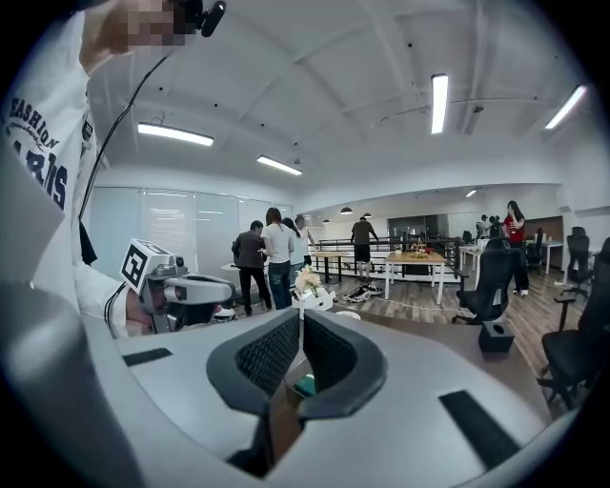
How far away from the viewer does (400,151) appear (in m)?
2.877

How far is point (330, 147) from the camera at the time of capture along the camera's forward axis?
3.554 m

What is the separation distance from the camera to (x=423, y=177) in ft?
8.574

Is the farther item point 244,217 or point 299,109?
point 244,217

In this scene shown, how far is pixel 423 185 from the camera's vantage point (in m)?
2.638

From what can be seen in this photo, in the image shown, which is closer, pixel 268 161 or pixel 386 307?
pixel 386 307

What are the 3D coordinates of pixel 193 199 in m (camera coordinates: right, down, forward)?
(-2.508, -0.936, 2.739)

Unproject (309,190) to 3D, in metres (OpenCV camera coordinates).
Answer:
(0.211, -1.787, 4.900)

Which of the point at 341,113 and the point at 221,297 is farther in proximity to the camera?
the point at 341,113

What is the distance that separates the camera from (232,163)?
3.478 metres

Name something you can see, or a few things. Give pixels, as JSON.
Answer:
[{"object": "small black box", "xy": [495, 336]}]

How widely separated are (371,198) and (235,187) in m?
3.673

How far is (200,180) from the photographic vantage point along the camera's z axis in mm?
2877

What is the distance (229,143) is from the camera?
9.411 feet

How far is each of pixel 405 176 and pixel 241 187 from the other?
4.292 metres

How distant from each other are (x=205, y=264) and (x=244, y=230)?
1.328m

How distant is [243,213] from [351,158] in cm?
347.0

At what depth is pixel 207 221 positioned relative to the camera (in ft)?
9.748
